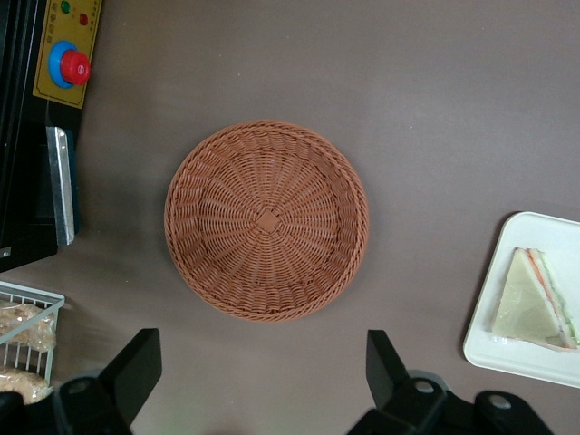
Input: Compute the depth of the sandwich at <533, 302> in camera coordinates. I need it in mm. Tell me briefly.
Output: I'd estimate 545 millimeters.
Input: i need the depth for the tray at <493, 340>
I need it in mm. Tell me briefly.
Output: Depth: 572 millimeters.
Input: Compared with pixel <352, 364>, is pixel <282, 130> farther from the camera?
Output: No.
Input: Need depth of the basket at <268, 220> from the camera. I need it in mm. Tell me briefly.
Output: Roughly 546 millimeters.
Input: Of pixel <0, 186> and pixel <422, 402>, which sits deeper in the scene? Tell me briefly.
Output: Pixel <0, 186> is further away.
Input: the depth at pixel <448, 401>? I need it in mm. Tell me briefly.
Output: Around 101 millimeters.
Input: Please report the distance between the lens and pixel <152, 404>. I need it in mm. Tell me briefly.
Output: I'd estimate 619 millimeters.
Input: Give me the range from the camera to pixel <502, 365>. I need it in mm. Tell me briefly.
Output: I'd estimate 579 millimeters.
